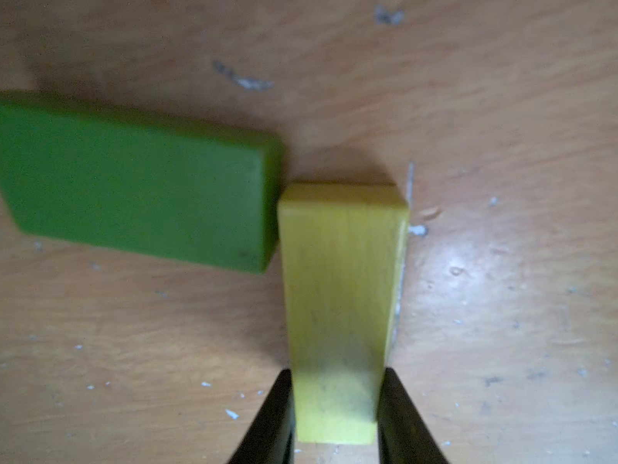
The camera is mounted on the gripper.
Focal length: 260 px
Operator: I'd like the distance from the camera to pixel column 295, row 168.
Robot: Approximately 65 mm.
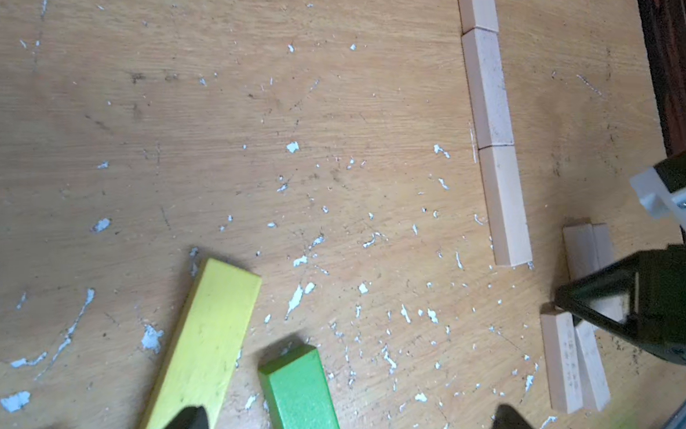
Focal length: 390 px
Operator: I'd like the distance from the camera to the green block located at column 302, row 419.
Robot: Approximately 199 mm.
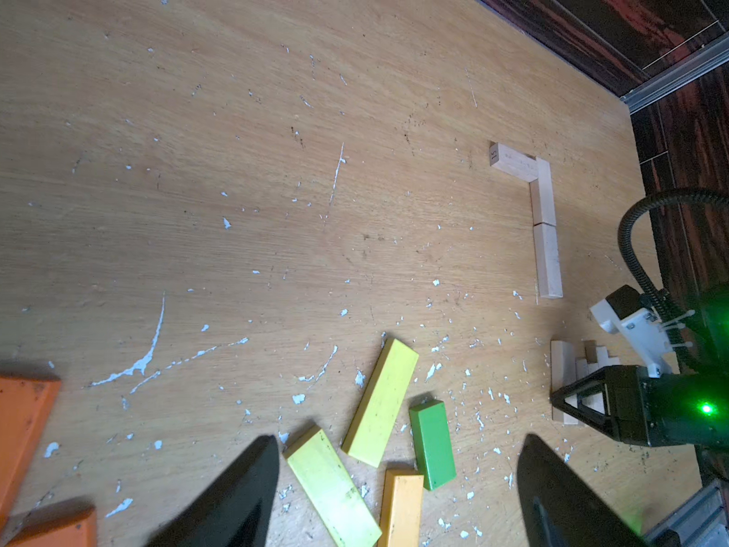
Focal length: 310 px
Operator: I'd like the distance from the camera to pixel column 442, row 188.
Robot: Approximately 335 mm.
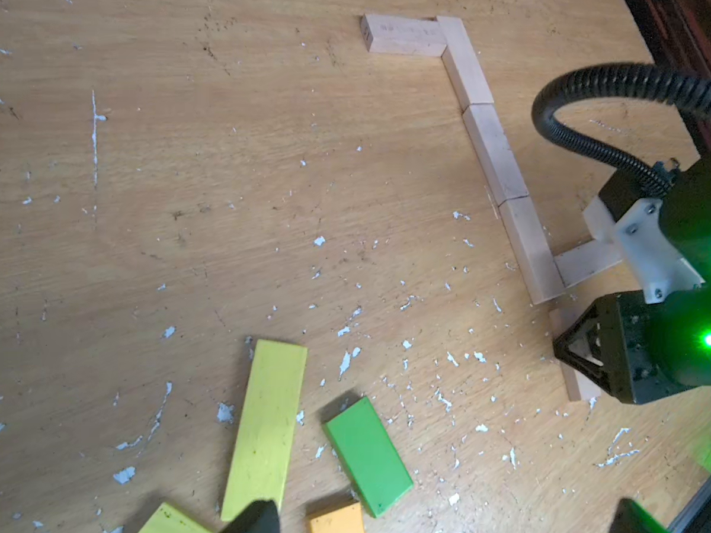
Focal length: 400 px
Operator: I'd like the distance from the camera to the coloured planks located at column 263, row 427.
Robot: Approximately 230 mm.
